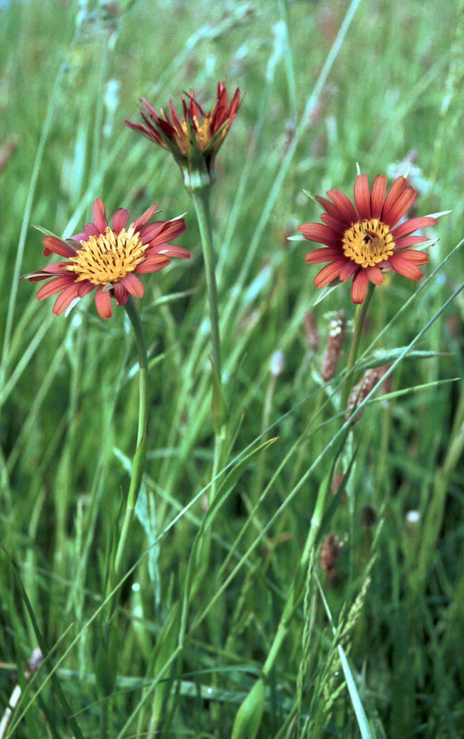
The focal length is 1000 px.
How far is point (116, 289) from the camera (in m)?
0.245
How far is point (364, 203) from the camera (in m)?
0.262
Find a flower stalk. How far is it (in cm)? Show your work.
Position in the image: (141, 431)
Endpoints: (116, 575), (132, 298)
Apparent size = √((132 − 116)² + (575 − 298)²) = 277 px
Real size ≈ 7.2 cm
Distance = focal length × real size / apparent size = 1000 × 7.2 / 277 = 26.0 cm
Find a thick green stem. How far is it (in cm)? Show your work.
Position in the image: (213, 307)
Endpoints: (204, 189), (213, 497)
Apparent size = √((213 − 204)² + (497 − 189)²) = 308 px
Real size ≈ 8.3 cm
Distance = focal length × real size / apparent size = 1000 × 8.3 / 308 = 26.9 cm
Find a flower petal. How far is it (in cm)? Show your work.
Position in the image: (48, 271)
Endpoints: (20, 279), (72, 264)
Apparent size = √((72 − 20)² + (279 − 264)²) = 54 px
Real size ≈ 1.4 cm
Distance = focal length × real size / apparent size = 1000 × 1.4 / 54 = 25.9 cm
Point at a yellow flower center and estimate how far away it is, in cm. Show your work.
Position in the image: (108, 256)
Endpoints: (71, 271), (146, 244)
Apparent size = √((146 − 71)² + (271 − 244)²) = 80 px
Real size ≈ 2.1 cm
Distance = focal length × real size / apparent size = 1000 × 2.1 / 80 = 26.2 cm
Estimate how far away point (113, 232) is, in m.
0.271
